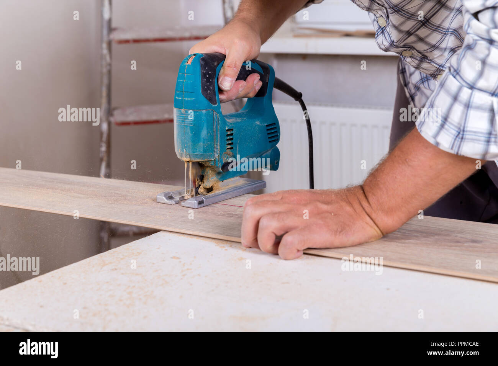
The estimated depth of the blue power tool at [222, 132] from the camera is 1031 millimeters.
